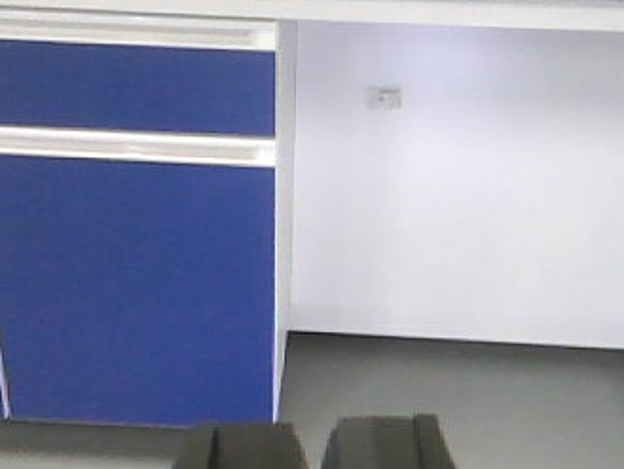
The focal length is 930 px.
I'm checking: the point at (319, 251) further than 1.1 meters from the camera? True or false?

true

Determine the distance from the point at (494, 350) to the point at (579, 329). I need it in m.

It's about 0.15 meters.

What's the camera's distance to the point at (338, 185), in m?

About 1.52 meters.

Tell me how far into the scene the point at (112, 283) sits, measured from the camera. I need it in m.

Its depth is about 1.25 meters.

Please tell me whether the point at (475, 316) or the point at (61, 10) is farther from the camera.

The point at (475, 316), by depth.

